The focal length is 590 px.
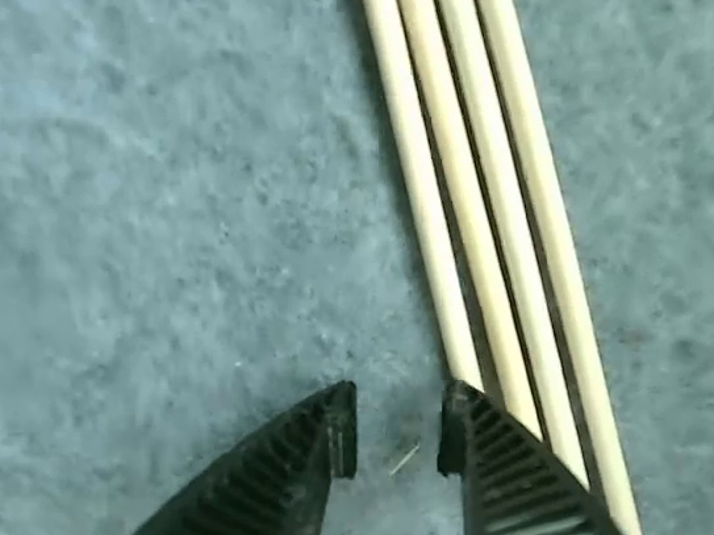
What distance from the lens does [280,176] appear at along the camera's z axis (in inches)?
4.73

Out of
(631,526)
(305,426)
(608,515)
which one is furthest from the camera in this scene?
(631,526)

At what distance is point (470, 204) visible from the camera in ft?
0.381

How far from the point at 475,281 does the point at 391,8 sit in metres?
0.055

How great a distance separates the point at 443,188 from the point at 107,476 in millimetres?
94

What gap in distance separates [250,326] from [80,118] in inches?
2.02

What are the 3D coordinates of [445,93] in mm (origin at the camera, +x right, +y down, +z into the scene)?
(17, -33, 113)

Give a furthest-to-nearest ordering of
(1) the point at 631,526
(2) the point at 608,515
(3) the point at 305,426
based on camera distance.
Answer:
(1) the point at 631,526, (3) the point at 305,426, (2) the point at 608,515

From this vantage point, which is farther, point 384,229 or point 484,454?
point 384,229

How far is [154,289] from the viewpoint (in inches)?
4.89

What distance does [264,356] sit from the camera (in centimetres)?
12.6

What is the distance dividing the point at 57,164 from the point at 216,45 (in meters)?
0.039

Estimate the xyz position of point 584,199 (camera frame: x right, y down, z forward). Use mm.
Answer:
(47, -14, 120)

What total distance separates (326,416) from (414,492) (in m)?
0.037

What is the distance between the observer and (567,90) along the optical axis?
0.116 metres

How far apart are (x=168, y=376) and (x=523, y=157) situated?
8.6 centimetres

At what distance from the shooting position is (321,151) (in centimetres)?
11.9

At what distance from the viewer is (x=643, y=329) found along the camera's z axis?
0.124 m

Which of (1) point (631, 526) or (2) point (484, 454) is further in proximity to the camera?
(1) point (631, 526)

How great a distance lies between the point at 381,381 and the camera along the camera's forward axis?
0.127 m

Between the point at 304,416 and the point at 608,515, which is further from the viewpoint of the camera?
the point at 304,416

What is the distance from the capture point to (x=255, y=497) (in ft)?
0.298

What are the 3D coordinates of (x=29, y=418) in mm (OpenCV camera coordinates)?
(-68, 32, 128)
